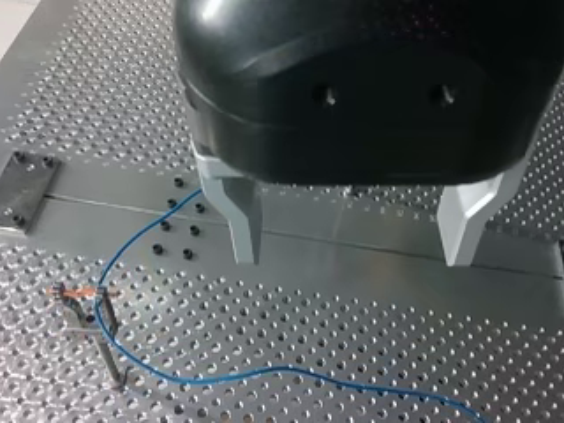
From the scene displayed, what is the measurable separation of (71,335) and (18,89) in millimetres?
336

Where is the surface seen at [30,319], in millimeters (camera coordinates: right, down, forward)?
(-229, 99, 503)

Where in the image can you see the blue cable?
[286, 371]

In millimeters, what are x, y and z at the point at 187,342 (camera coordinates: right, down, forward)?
(-88, 123, 504)

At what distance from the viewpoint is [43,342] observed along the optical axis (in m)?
0.492

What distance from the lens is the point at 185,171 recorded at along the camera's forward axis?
2.047 feet

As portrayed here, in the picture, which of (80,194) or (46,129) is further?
(46,129)

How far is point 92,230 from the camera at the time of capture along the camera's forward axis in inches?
22.27

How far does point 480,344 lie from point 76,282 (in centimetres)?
40.4

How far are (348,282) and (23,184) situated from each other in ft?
1.172

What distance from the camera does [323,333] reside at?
0.521 m

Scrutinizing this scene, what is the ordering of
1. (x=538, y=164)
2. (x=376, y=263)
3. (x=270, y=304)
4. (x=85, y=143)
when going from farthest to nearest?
(x=538, y=164) → (x=85, y=143) → (x=376, y=263) → (x=270, y=304)

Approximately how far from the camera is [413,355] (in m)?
0.518

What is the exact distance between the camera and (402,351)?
1.701 ft

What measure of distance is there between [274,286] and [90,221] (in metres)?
0.203

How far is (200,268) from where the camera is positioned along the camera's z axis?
0.551 meters

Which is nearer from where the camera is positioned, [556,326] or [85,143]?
[556,326]

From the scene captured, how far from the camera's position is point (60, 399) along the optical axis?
1.522 feet
